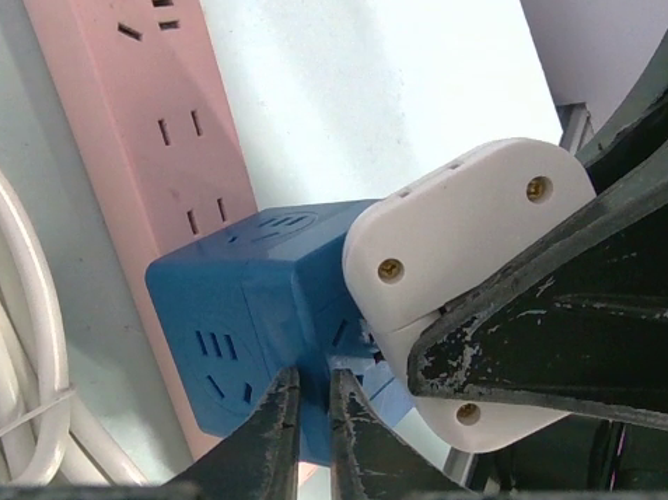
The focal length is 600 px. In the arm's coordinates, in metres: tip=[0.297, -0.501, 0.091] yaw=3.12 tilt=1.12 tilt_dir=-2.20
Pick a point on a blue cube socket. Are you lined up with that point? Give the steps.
Blue cube socket: pixel (258, 313)
Where the gripper would land if lowered vertically: (217, 367)
Error right in the picture ≈ -0.008 m, ignoring height (the point only appears right of the landing spot because of the viewpoint)
Error up in the picture ≈ 0.017 m
Picture right, in the arm's axes = (cos(yaw), sin(yaw)) = (cos(3.12), sin(3.12)) = (-1.000, 0.022)
Picture up, in the arm's axes = (-sin(yaw), cos(yaw)) = (-0.022, -1.000)
Move = error right × picture right + error up × picture up = -0.008 × (-1.000, 0.022) + 0.017 × (-0.022, -1.000) = (0.008, -0.017) m
Target = tip + move = (0.297, -0.501) + (0.008, -0.017) = (0.305, -0.518) m
Length of the move = √(0.008² + (-0.017)²) = 0.019 m
Lined up (within 0.02 m)? 0.019 < 0.02, so yes
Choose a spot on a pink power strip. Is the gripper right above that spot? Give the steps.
Pink power strip: pixel (118, 16)
Where the gripper would land if lowered vertically: (217, 367)
Error right in the picture ≈ -0.021 m
Error up in the picture ≈ 0.098 m
Picture right, in the arm's axes = (cos(yaw), sin(yaw)) = (cos(3.12), sin(3.12)) = (-1.000, 0.022)
Picture up, in the arm's axes = (-sin(yaw), cos(yaw)) = (-0.022, -1.000)
Move = error right × picture right + error up × picture up = -0.021 × (-1.000, 0.022) + 0.098 × (-0.022, -1.000) = (0.019, -0.098) m
Target = tip + move = (0.297, -0.501) + (0.019, -0.098) = (0.316, -0.599) m
Length of the move = √(0.019² + (-0.098)²) = 0.100 m
Lined up (within 0.02 m)? 0.100 ≥ 0.02, so no
